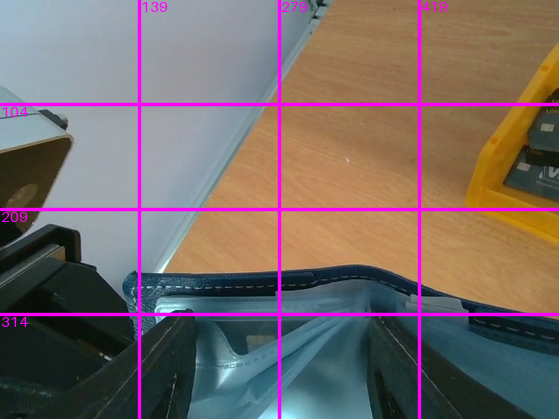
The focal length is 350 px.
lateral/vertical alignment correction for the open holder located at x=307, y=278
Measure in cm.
right by 0.7 centimetres; up by 1.4 centimetres

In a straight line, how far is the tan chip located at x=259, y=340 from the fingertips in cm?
approx. 0.8 centimetres

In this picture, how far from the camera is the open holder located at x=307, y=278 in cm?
approx. 9.3 centimetres

